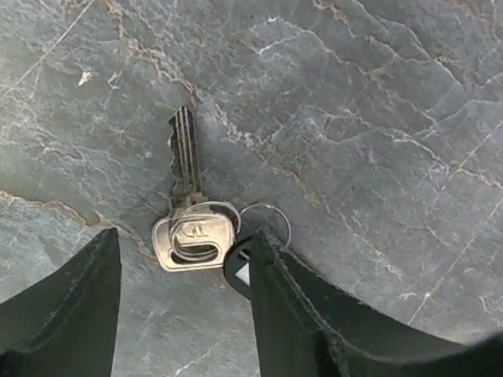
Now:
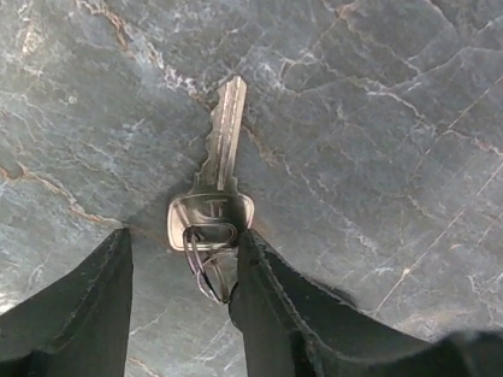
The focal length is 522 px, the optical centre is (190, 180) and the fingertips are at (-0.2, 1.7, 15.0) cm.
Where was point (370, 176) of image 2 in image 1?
[395, 211]
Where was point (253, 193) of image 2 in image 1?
[297, 230]
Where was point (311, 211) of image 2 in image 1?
[346, 244]
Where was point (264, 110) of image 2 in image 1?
[308, 157]
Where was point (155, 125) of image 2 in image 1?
[217, 174]
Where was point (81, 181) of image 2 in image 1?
[149, 225]
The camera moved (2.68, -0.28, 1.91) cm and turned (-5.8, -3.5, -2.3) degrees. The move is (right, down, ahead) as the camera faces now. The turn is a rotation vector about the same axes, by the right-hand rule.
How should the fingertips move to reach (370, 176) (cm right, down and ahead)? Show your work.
Match in image 1: (395, 211)
Lens distortion: small
With the camera's turn undone = (395, 211) rotated by (5.8, 3.5, 2.3) degrees = (432, 167)
Disparity in x = 432 − 370 = 62 px
Pixels from centre = 432 − 190 = 242 px
Depth = (focal length × move right − pixels from centre × move ahead) / disparity = (522 × 2.68 − 242 × 1.91) / 62 = (1398.96 − 462.22) / 62 = 936.74 / 62 = 15.1 cm
Right of the camera = (x − centre x) × depth / focal length = (370 − 190) × 15.1 / 522 = 5.2 cm
Down from the camera = (y − centre y) × depth / focal length = (176 − 180) × 15.1 / 522 = -0.1 cm
From the fingertips = (right, down, depth) − fingertips = (5.2, -0.1, 15.1) − (-0.2, 1.7, 15.0) = (5.4, -1.8, 0.1) cm
Is that point where the fingertips would close? no
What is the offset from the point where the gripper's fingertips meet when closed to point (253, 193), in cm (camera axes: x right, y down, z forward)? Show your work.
Match in image 1: (297, 230)
Lens distortion: small
With the camera's turn undone = (297, 230) rotated by (5.8, 3.5, 2.3) degrees = (329, 182)
Disparity in x = 329 − 253 = 76 px
Pixels from centre = 329 − 190 = 139 px
Depth = (focal length × move right − pixels from centre × move ahead) / disparity = (522 × 2.68 − 139 × 1.91) / 76 = (1398.96 − 265.49) / 76 = 1133.47 / 76 = 14.9 cm
Right of the camera = (x − centre x) × depth / focal length = (253 − 190) × 14.9 / 522 = 1.8 cm
Down from the camera = (y − centre y) × depth / focal length = (193 − 180) × 14.9 / 522 = 0.4 cm
From the fingertips = (right, down, depth) − fingertips = (1.8, 0.4, 14.9) − (-0.2, 1.7, 15.0) = (2.0, -1.3, -0.1) cm
Is that point where the fingertips would close? maybe
